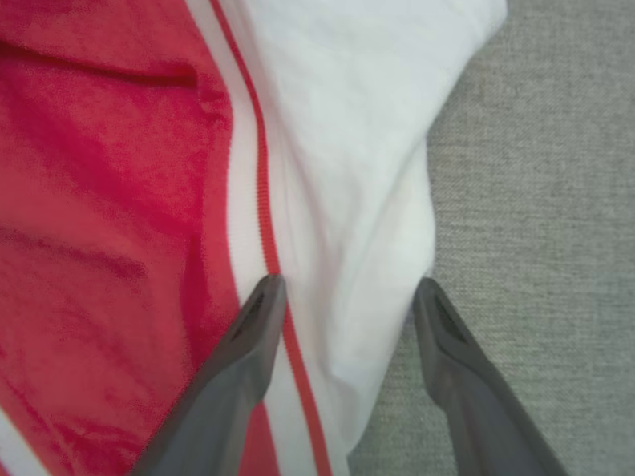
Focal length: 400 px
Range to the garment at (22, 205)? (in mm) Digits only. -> 104
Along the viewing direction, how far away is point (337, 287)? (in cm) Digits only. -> 10
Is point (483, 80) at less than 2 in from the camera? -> nope
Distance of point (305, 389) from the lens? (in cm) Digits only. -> 10
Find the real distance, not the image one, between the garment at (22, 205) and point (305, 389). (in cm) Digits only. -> 9
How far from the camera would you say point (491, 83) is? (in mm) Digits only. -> 114
